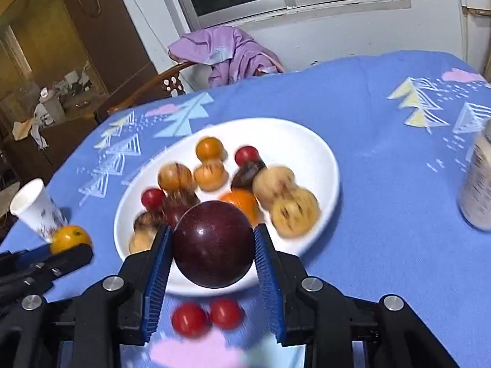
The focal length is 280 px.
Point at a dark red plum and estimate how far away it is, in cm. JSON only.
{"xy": [213, 244], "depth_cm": 10.8}
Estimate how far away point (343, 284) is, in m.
0.20
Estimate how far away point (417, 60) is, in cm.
39.4
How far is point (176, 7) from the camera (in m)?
1.33
